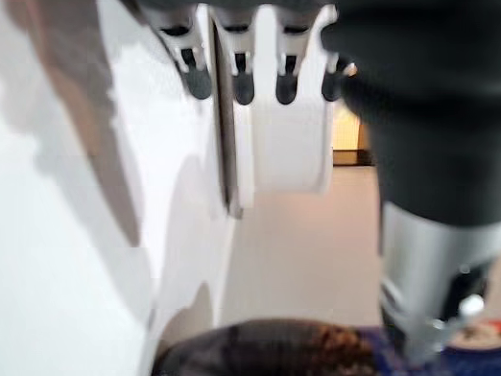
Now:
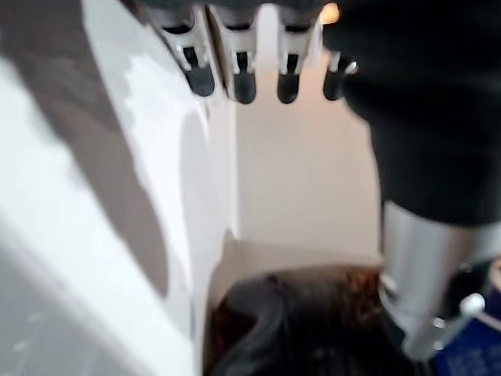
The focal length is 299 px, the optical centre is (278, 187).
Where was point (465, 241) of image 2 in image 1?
on the gripper
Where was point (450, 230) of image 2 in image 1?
on the gripper
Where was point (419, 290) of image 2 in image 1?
on the gripper
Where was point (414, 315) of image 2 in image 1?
on the gripper
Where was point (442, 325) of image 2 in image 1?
on the gripper
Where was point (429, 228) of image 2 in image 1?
on the gripper
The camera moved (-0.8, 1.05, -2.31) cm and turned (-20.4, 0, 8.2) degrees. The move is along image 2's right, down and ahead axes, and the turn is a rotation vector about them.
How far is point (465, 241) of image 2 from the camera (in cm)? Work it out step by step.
In image 1: it moves with the camera, so can't triangulate
Estimated depth ≈ 6.6 cm
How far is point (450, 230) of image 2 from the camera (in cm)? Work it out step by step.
In image 1: it moves with the camera, so can't triangulate
Estimated depth ≈ 6.5 cm
